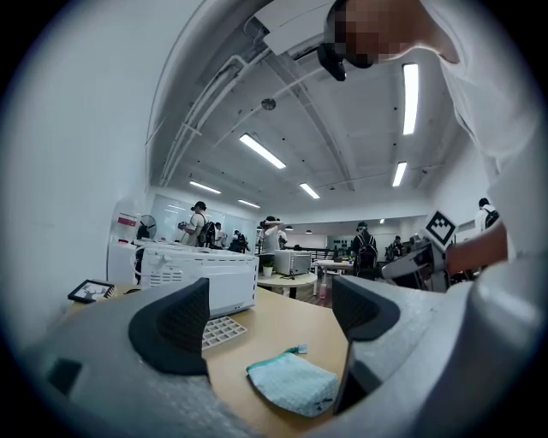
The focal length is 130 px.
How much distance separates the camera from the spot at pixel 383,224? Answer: 428.5 centimetres or so.
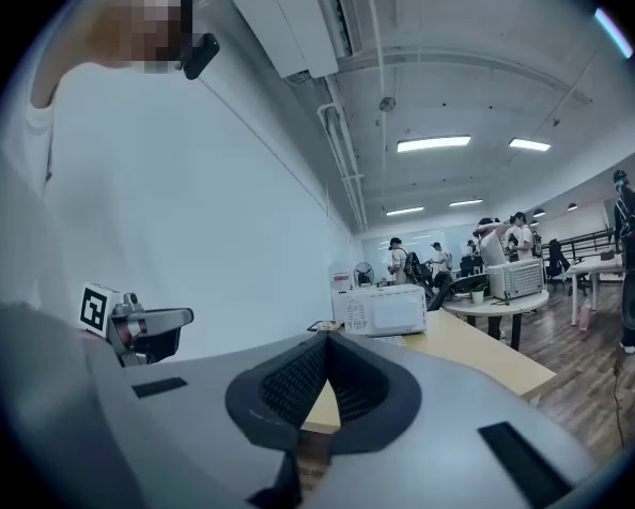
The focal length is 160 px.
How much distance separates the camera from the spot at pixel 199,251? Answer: 56.9 centimetres or so.
